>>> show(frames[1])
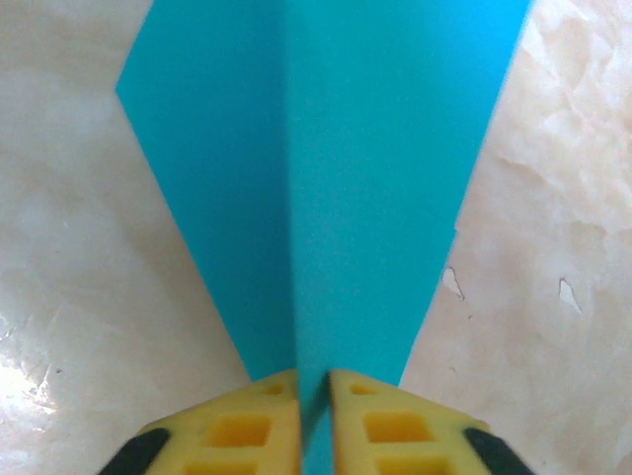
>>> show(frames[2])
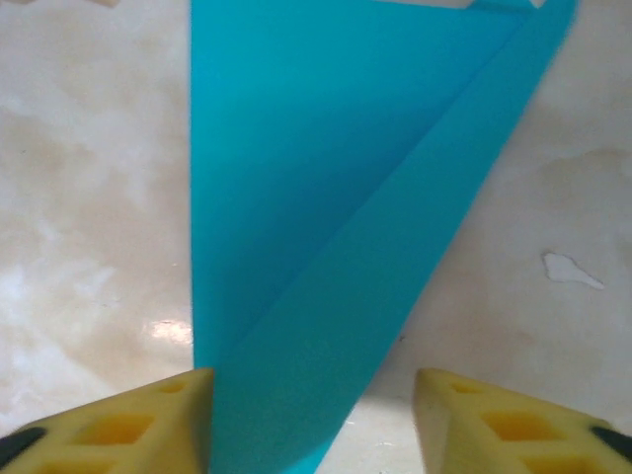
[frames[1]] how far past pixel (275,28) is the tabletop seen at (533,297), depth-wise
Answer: 0.031 meters
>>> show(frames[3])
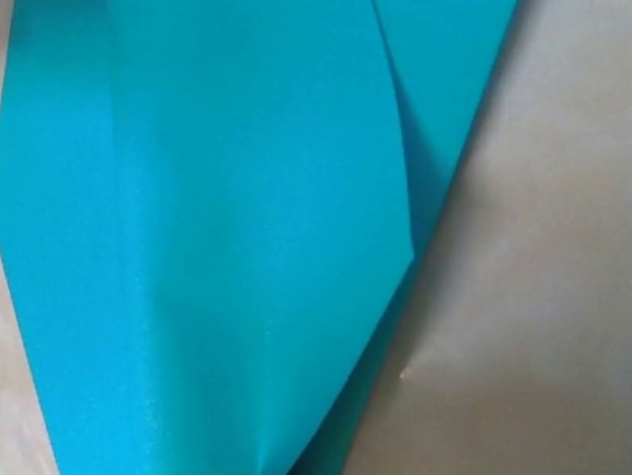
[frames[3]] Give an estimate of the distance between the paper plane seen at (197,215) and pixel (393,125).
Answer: 0.031 meters
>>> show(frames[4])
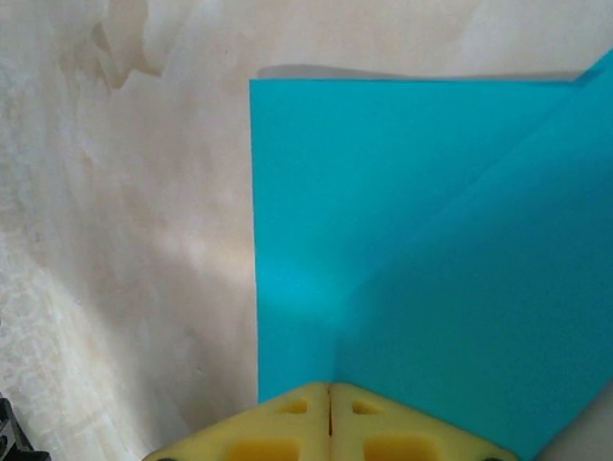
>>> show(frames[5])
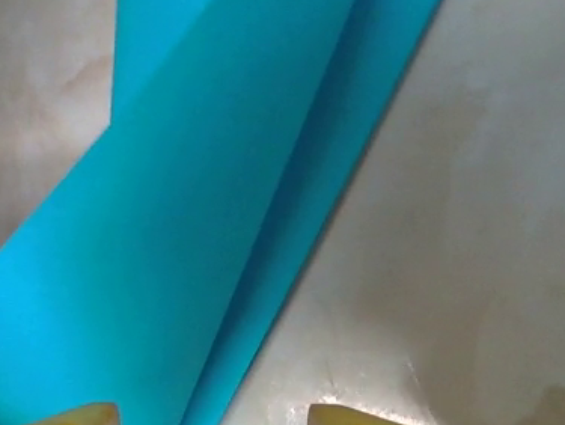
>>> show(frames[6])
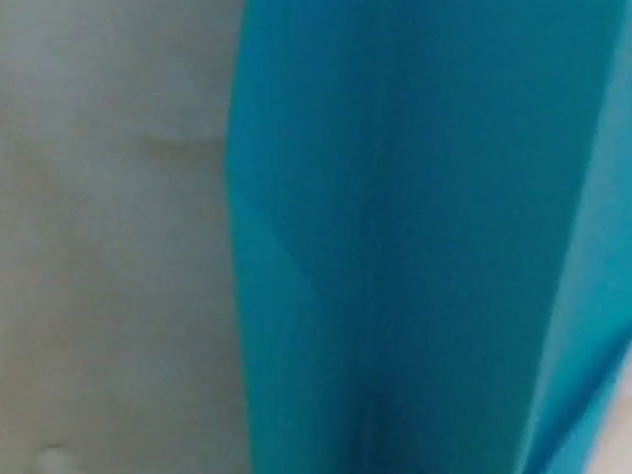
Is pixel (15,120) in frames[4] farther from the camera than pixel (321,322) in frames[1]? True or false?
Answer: true
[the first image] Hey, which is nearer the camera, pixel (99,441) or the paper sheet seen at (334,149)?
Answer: pixel (99,441)
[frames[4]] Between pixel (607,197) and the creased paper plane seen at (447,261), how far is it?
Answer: 0.027 meters
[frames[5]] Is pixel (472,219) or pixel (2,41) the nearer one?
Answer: pixel (472,219)
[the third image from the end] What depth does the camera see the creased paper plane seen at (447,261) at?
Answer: 0.080 meters
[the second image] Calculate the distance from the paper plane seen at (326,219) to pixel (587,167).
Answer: 0.064 meters
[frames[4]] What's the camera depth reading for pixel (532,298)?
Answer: 0.070 meters
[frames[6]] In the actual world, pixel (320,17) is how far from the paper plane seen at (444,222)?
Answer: 0.033 meters
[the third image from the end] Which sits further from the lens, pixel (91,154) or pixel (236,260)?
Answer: pixel (91,154)
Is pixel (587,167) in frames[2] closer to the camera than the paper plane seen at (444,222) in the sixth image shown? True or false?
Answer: true
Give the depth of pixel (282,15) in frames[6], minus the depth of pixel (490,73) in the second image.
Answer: 0.021 meters
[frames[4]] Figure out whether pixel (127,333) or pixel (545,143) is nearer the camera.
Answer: pixel (545,143)
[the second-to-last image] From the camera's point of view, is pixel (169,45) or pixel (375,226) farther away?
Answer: pixel (169,45)
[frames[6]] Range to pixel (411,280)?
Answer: 0.116 meters
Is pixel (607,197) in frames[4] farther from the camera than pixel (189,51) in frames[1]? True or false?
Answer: false
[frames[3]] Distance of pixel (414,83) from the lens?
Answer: 0.070 meters
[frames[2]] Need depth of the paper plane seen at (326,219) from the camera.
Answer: 0.100 meters
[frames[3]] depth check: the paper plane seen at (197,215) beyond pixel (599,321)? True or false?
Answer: true
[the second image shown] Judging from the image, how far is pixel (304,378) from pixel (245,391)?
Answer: 0.016 meters
